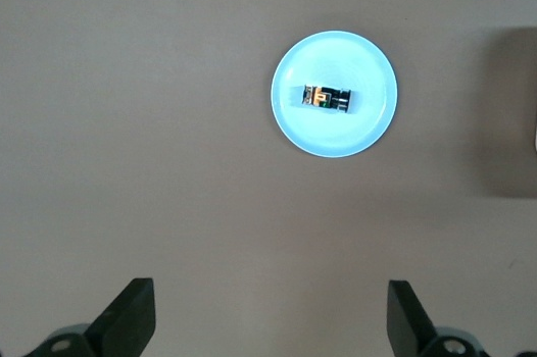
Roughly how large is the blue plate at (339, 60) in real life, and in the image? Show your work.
Real size: about 18.5 cm
Edge pixels: (334, 31), (334, 156)
Size in pixels = 156 - 31 = 125 px
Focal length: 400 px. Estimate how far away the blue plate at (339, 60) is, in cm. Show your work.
Depth = focal length * real size / size in pixels = 400 * 18.5 / 125 = 59.2 cm
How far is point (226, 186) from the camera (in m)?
0.63
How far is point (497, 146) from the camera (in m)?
0.60
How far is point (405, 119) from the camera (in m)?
0.60
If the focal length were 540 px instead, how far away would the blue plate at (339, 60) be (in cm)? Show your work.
Depth = focal length * real size / size in pixels = 540 * 18.5 / 125 = 79.9 cm
